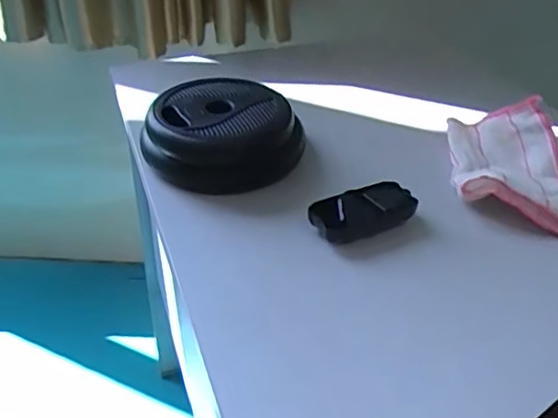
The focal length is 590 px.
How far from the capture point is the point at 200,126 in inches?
25.04

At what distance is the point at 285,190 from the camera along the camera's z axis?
704 mm

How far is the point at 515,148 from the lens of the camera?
717mm

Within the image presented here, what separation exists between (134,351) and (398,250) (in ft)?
3.232

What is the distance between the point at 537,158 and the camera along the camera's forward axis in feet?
2.295

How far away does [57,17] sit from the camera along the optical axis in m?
1.085

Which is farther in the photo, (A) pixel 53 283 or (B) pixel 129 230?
(B) pixel 129 230

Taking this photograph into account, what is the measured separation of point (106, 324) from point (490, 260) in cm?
108.5

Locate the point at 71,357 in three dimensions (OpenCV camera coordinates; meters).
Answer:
(-0.497, 0.355, 1.391)

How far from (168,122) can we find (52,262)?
3.696 ft

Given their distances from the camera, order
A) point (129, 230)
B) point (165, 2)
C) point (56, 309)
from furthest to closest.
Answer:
point (129, 230) > point (56, 309) > point (165, 2)

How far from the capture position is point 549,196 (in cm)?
64.3

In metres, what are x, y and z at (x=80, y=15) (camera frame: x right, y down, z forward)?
(-0.353, -0.344, 1.026)

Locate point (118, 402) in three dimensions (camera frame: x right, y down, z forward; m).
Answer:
(-0.364, 0.440, 1.327)

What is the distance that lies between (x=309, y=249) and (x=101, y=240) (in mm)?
1444

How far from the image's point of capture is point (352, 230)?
598 millimetres

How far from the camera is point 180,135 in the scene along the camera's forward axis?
2.034ft

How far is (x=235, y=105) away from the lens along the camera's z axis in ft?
2.187

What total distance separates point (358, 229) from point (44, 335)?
3.535ft

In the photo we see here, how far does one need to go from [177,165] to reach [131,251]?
128.9 centimetres

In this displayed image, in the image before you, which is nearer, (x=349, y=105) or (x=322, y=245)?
(x=322, y=245)

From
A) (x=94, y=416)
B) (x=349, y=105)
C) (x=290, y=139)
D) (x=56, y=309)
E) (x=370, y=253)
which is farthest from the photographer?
(x=56, y=309)

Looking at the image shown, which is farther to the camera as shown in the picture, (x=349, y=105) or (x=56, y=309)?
(x=56, y=309)
